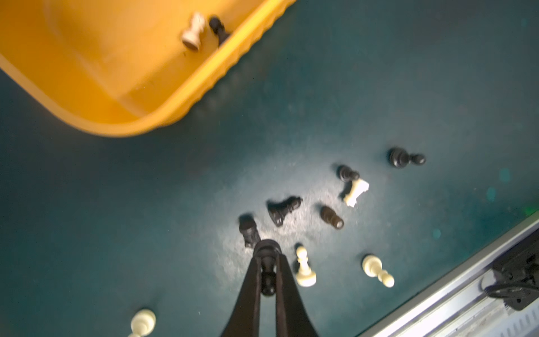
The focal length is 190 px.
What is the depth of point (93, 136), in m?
0.17
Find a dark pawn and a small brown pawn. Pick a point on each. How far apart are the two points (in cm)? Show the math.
Dark pawn: pixel (401, 158), depth ≈ 20.1 cm
Small brown pawn: pixel (328, 214), depth ≈ 19.7 cm
Gap in the image plane ≈ 9.6 cm
Depth gap = 20.1 − 19.7 = 0.4 cm
Distance = √(gap in the image plane² + depth gap²) = √(9.6² + 0.4²) = 9.6 cm
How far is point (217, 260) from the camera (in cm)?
19.6
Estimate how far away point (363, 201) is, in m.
0.21
